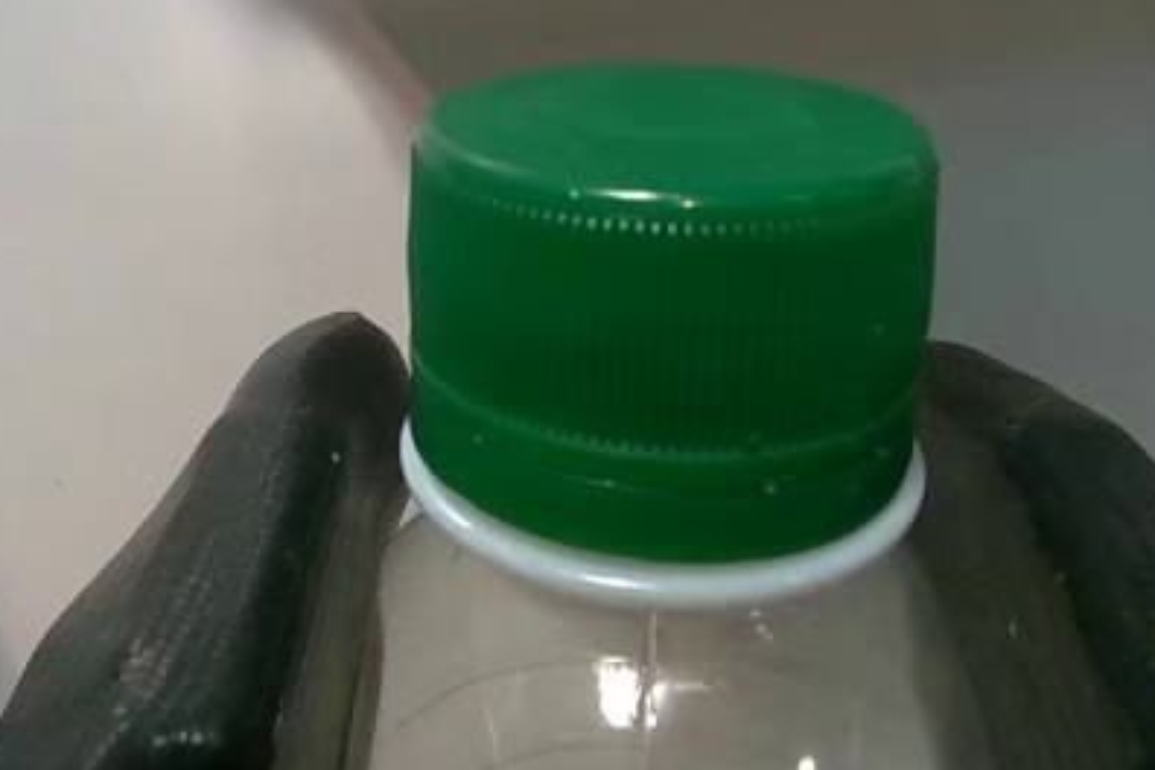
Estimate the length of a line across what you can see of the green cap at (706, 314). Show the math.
Physical size ≈ 3.0 cm
Endpoints: (411, 301), (927, 325)
Size in the image = √((927 − 411)² + (325 − 301)²) = 517 px
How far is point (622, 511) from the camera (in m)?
0.065
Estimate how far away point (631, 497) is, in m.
0.065
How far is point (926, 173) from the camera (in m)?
0.069
